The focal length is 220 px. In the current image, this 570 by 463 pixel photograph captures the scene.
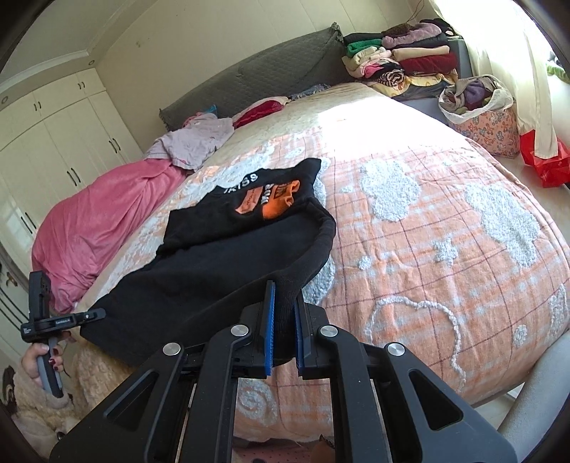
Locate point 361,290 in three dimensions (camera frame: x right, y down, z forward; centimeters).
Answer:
(7.4, 5.4, 19.6)

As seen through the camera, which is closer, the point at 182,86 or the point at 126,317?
the point at 126,317

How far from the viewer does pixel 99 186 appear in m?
0.66

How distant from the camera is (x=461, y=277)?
15.5 centimetres

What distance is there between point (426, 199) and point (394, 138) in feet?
0.80

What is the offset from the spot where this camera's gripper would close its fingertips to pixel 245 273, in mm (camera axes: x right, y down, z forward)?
(-47, 12, 131)

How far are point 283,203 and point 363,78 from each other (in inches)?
64.28

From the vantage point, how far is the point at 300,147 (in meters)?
0.59

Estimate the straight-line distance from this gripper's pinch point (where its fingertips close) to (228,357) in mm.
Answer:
71

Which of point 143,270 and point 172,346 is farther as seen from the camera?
point 143,270

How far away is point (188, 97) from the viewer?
1.89 meters

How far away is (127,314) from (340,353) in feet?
1.17

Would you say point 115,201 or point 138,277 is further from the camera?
point 115,201

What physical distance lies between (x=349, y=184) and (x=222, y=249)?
226 millimetres

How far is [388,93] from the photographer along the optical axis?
1.17m

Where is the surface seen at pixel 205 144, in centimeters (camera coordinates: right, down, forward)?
(-44.5, -50.5, 111.7)

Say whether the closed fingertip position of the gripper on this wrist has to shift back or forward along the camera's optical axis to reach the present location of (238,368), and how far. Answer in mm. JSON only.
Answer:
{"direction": "back", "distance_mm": 68}

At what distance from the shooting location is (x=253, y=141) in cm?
91.9

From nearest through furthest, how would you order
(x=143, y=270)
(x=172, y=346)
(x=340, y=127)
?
(x=172, y=346) → (x=143, y=270) → (x=340, y=127)

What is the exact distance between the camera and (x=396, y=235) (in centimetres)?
22.7

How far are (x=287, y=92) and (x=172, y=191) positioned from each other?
1500mm

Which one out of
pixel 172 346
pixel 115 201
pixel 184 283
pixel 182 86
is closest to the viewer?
pixel 172 346

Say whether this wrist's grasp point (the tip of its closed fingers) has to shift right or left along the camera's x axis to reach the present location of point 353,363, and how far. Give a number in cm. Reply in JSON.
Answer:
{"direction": "right", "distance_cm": 2.1}

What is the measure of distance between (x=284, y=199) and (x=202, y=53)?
2.49m

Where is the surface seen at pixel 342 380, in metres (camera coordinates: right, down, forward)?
(0.017, 0.042, 0.051)

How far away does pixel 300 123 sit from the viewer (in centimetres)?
85.1

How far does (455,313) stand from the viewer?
138 millimetres
